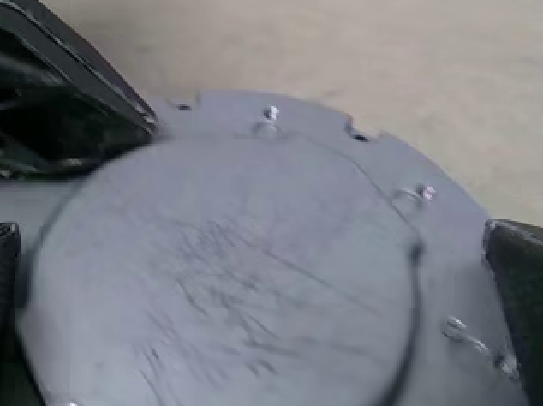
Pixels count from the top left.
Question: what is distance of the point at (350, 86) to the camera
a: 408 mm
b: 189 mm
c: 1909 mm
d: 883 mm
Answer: b: 189 mm

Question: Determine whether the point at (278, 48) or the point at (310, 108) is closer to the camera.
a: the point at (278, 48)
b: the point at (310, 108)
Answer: b: the point at (310, 108)

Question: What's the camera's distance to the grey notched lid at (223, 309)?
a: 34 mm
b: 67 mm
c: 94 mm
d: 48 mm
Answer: c: 94 mm

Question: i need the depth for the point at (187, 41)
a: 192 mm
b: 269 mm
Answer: a: 192 mm

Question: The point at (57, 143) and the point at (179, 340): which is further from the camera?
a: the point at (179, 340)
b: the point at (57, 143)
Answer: b: the point at (57, 143)

